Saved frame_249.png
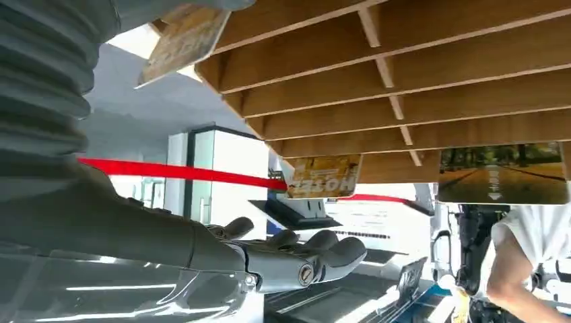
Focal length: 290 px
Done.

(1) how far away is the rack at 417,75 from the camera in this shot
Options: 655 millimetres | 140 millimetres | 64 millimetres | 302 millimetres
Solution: 140 millimetres
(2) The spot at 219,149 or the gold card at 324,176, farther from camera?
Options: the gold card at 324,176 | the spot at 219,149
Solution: the spot at 219,149
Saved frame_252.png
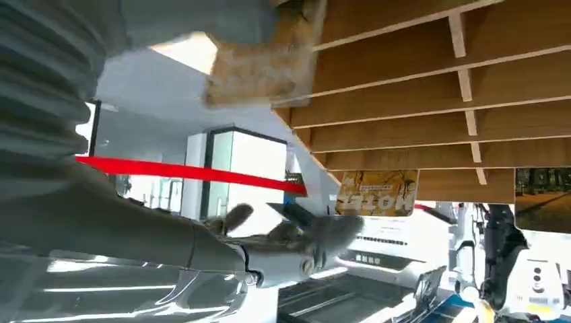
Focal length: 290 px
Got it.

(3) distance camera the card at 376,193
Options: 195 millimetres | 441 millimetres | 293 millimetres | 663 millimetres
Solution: 195 millimetres
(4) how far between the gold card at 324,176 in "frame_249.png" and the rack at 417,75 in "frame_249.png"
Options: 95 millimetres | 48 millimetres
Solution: 95 millimetres
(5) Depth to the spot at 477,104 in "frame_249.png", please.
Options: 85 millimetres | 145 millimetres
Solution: 145 millimetres
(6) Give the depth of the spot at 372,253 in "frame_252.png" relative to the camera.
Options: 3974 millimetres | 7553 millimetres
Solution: 7553 millimetres
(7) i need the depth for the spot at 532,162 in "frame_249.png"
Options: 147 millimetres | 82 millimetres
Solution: 147 millimetres
